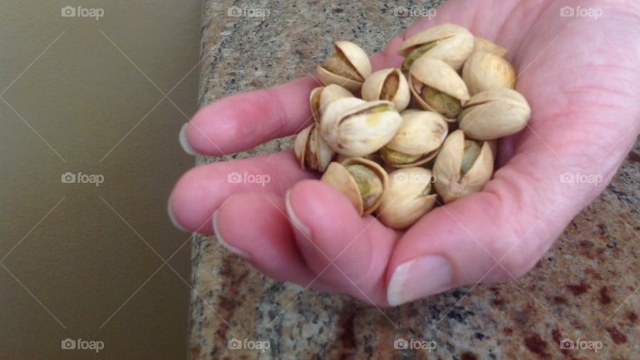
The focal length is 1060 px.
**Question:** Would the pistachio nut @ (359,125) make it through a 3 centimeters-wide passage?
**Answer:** Yes.

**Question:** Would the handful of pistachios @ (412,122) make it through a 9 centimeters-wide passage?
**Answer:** Yes.

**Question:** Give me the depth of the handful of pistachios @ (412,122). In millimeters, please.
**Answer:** About 276 millimeters.

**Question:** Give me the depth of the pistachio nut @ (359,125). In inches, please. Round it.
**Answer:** About 10 inches from the camera.

